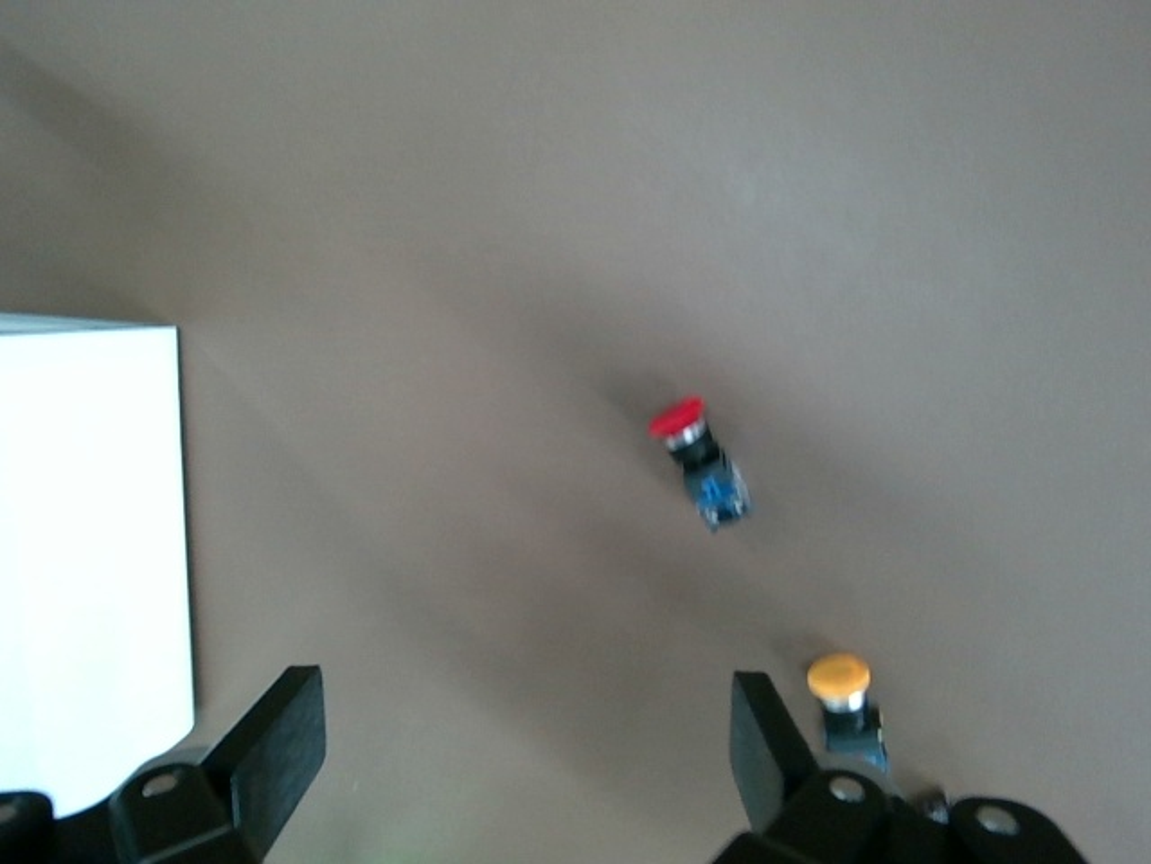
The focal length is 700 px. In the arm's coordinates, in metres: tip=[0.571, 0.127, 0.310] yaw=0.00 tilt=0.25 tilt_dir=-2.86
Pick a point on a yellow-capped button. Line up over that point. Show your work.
Yellow-capped button: at (840, 679)
Spot straight below the gripper: (665, 448)
Offset right in the picture ≈ 0.113 m
Offset up in the picture ≈ -0.151 m
Picture right, in the arm's axes = (cos(yaw), sin(yaw)) = (cos(0.00), sin(0.00)) = (1.000, 0.000)
Picture up, in the arm's axes = (-sin(yaw), cos(yaw)) = (0.000, 1.000)
Move = offset right × picture right + offset up × picture up = 0.113 × (1.000, 0.000) + (-0.151) × (0.000, 1.000) = (0.113, -0.151) m
Goal = tip + move = (0.571, 0.127) + (0.113, -0.151) = (0.684, -0.024) m
Length of the move = √(0.113² + (-0.151)²) = 0.189 m
Lined up to begin with (within 0.02 m)? 0.189 ≥ 0.02, so no
